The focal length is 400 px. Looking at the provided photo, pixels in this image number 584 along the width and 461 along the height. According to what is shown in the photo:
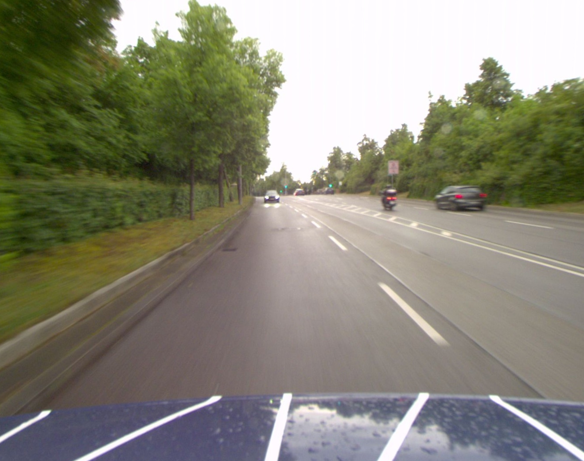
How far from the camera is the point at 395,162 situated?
48.5 m

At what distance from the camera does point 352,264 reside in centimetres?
897

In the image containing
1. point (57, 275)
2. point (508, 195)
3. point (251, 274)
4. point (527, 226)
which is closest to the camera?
point (57, 275)

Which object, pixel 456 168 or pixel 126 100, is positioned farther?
pixel 456 168

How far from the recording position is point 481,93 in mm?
55363

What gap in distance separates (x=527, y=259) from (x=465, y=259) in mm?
1215

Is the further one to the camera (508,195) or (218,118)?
(508,195)

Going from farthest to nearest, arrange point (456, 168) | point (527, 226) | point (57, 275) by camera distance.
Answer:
point (456, 168) → point (527, 226) → point (57, 275)

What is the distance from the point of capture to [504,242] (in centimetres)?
1121

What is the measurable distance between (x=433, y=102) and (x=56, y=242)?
153 ft

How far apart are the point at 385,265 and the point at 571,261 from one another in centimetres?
371

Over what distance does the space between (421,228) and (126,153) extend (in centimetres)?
1298

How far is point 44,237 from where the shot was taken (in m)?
6.59

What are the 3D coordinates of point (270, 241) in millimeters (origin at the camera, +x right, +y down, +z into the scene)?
(-701, 307, 12963)

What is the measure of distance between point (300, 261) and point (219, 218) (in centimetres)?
912

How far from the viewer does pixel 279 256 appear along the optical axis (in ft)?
33.1

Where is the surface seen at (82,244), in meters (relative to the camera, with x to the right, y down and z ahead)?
(-4.11, 0.25, 7.93)

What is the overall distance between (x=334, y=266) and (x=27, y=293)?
18.3ft

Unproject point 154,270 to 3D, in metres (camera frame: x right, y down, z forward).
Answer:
(-2.43, 0.69, 7.22)

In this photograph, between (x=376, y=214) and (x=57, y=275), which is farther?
(x=376, y=214)

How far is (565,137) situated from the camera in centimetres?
1970

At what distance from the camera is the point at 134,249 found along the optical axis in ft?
28.0

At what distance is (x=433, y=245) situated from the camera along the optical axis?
11.1 m
